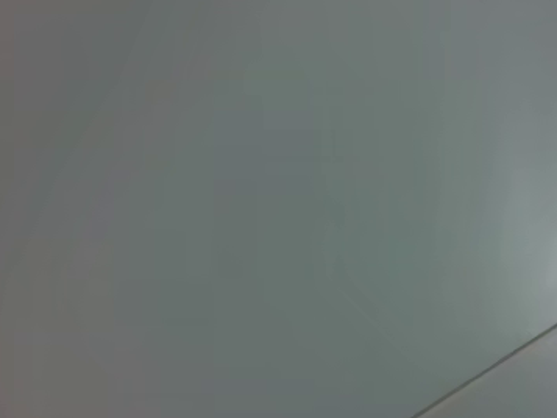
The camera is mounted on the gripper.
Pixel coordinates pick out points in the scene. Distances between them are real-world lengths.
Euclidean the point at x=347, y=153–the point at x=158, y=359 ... 15 cm
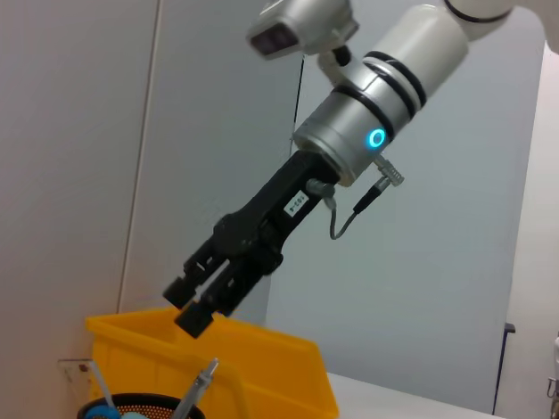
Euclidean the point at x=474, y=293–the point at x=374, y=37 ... 46 cm
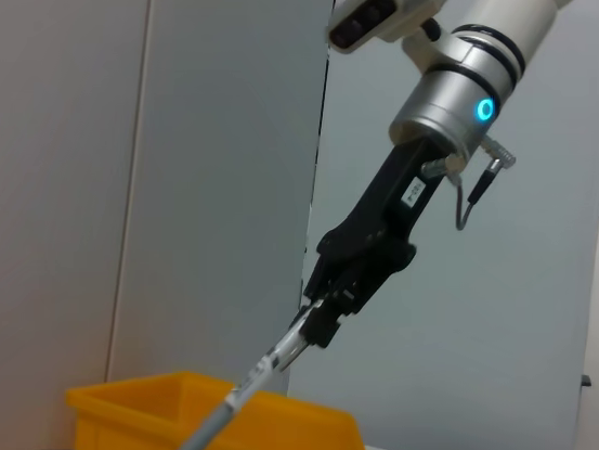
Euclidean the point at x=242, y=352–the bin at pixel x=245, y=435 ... 21 cm
